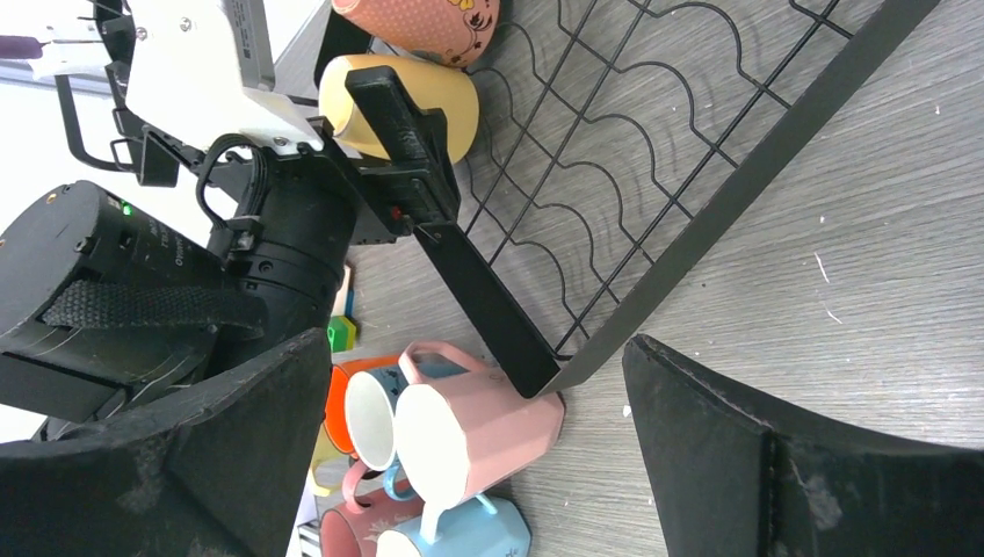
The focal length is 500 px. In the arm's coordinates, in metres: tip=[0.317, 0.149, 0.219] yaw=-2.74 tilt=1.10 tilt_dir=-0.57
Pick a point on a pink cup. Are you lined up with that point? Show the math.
Pink cup: at (472, 432)
Where the gripper would land, going straight down: (746, 305)
Offset right in the image ≈ -0.124 m
Offset up in the image ≈ -0.081 m
Image right, in the arm's axes = (cos(yaw), sin(yaw)) = (cos(-2.74), sin(-2.74)) = (-0.920, -0.391)
Image up, in the arm's axes = (-sin(yaw), cos(yaw)) = (0.391, -0.920)
Move = offset right · image right + offset up · image up = -0.124 · (-0.920, -0.391) + (-0.081) · (0.391, -0.920) = (0.082, 0.123) m
New position = tip + move = (0.317, 0.149) + (0.082, 0.123) = (0.399, 0.272) m
Length of the move = √(0.082² + 0.123²) = 0.148 m
Lined up (within 0.02 m)? 0.148 ≥ 0.02, so no
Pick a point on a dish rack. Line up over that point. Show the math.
Dish rack: at (657, 101)
Where the gripper would land, going straight down: (746, 305)
Offset right in the image ≈ -0.053 m
Offset up in the image ≈ 0.128 m
Image right, in the arm's axes = (cos(yaw), sin(yaw)) = (cos(-2.74), sin(-2.74)) = (-0.920, -0.391)
Image up, in the arm's axes = (-sin(yaw), cos(yaw)) = (0.391, -0.920)
Move = offset right · image right + offset up · image up = -0.053 · (-0.920, -0.391) + 0.128 · (0.391, -0.920) = (0.099, -0.097) m
New position = tip + move = (0.317, 0.149) + (0.099, -0.097) = (0.416, 0.052) m
Length of the move = √(0.099² + (-0.097)²) = 0.139 m
Lined up before moving (within 0.02 m)? 0.139 ≥ 0.02, so no
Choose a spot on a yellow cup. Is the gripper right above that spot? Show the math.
Yellow cup: at (439, 86)
Where the gripper would land, going straight down: (746, 305)
Offset right in the image ≈ -0.193 m
Offset up in the image ≈ 0.157 m
Image right, in the arm's axes = (cos(yaw), sin(yaw)) = (cos(-2.74), sin(-2.74)) = (-0.920, -0.391)
Image up, in the arm's axes = (-sin(yaw), cos(yaw)) = (0.391, -0.920)
Move = offset right · image right + offset up · image up = -0.193 · (-0.920, -0.391) + 0.157 · (0.391, -0.920) = (0.239, -0.069) m
New position = tip + move = (0.317, 0.149) + (0.239, -0.069) = (0.556, 0.080) m
Length of the move = √(0.239² + (-0.069)²) = 0.249 m
Lined up (within 0.02 m)? 0.249 ≥ 0.02, so no
